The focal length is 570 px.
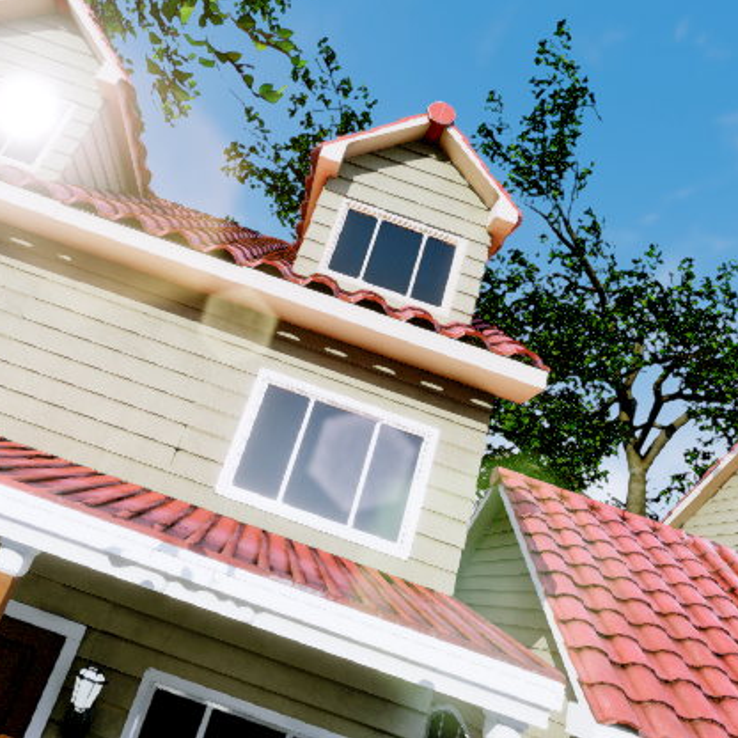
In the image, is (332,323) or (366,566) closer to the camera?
(366,566)

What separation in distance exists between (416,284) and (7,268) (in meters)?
4.53

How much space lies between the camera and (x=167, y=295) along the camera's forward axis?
5.95 m

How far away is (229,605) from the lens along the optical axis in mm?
3276

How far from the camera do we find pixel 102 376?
5.48 meters

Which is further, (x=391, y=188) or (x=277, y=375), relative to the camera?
(x=391, y=188)

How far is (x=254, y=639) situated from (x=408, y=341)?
3.20m

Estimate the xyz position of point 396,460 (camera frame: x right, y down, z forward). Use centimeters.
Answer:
(25, 95, 598)

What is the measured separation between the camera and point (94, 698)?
4319mm

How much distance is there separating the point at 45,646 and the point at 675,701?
21.4 ft

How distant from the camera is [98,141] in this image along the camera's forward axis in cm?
675

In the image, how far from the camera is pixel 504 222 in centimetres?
704

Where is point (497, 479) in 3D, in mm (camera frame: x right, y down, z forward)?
(2158, 1929, 10215)

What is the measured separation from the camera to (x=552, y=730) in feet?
22.7

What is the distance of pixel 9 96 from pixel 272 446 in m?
5.34

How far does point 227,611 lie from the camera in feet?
10.7

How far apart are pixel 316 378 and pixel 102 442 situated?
2.27 meters

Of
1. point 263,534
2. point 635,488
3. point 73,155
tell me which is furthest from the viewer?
point 635,488

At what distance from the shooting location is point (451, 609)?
4.72 m

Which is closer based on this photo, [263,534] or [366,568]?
[263,534]

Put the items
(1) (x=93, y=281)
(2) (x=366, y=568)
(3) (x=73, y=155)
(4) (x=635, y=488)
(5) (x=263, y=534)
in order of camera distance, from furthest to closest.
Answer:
(4) (x=635, y=488) > (3) (x=73, y=155) > (1) (x=93, y=281) > (2) (x=366, y=568) > (5) (x=263, y=534)

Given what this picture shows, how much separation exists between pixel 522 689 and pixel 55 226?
5.77m

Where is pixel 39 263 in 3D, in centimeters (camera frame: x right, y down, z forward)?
(-357, -115, 574)
